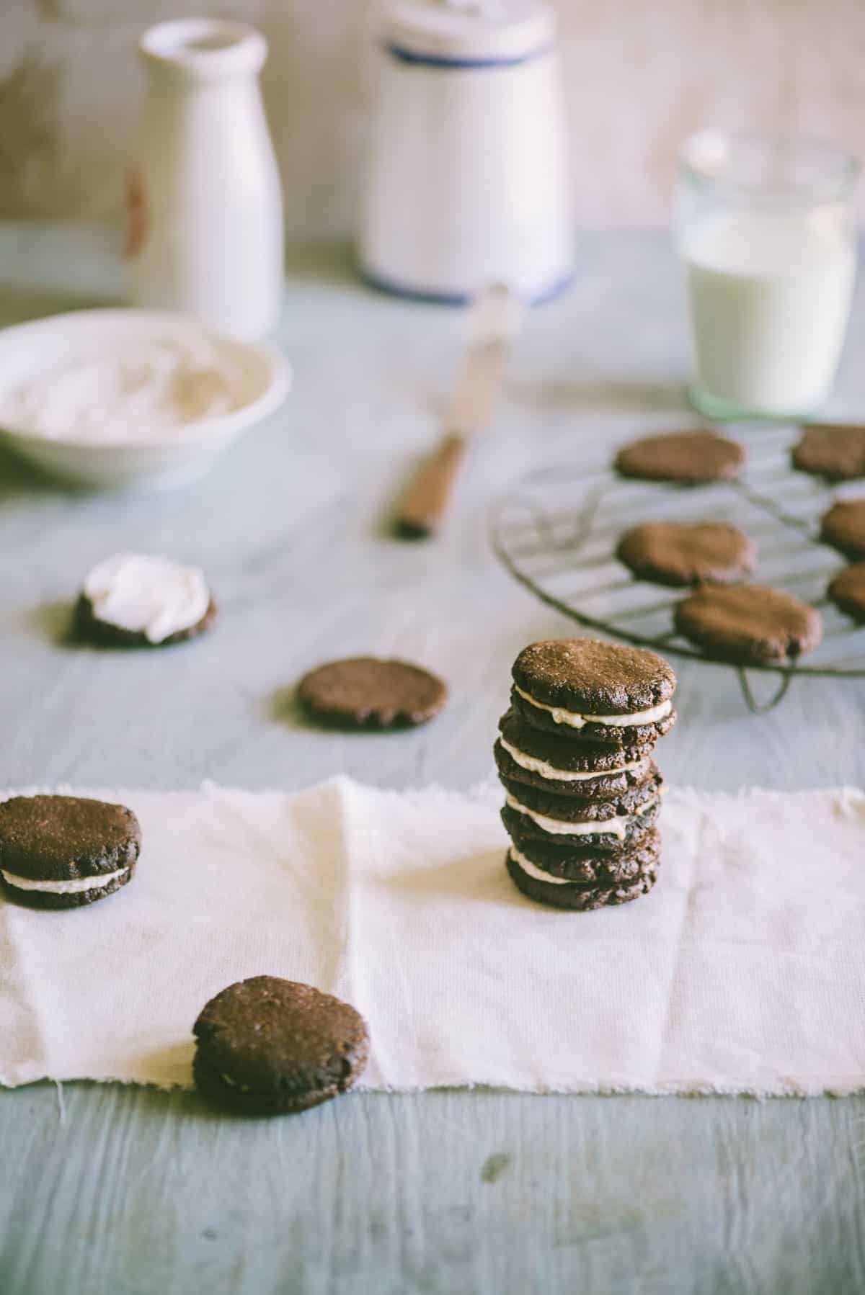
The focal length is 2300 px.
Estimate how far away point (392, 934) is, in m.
0.737
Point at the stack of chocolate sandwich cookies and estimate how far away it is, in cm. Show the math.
Pixel: (584, 771)
Endpoints: (579, 908), (589, 639)
Size in pixels = √((589 - 579)² + (908 - 639)²) = 269 px
Real size ≈ 8.6 cm
Depth = focal length × real size / size in pixels = 2300 × 8.6 / 269 = 73.5 cm
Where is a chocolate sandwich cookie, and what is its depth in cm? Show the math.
Pixel: (277, 1046)
Endpoints: (196, 1049), (368, 1043)
Size in pixels = √((368 - 196)² + (1049 - 1043)²) = 172 px
Real size ≈ 5.1 cm
Depth = focal length × real size / size in pixels = 2300 × 5.1 / 172 = 68.2 cm
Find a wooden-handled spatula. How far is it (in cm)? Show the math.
Pixel: (463, 410)
Endpoints: (414, 538), (509, 289)
Size in pixels = √((509 - 414)² + (538 - 289)²) = 267 px
Real size ≈ 12.1 cm
Depth = focal length × real size / size in pixels = 2300 × 12.1 / 267 = 104.2 cm
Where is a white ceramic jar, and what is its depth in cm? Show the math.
Pixel: (205, 181)
Endpoints: (197, 19), (215, 326)
Size in pixels = √((215 - 197)² + (326 - 19)²) = 308 px
Real size ≈ 14.2 cm
Depth = focal length × real size / size in pixels = 2300 × 14.2 / 308 = 106.0 cm
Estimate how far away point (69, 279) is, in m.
1.164
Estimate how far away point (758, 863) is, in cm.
76.6
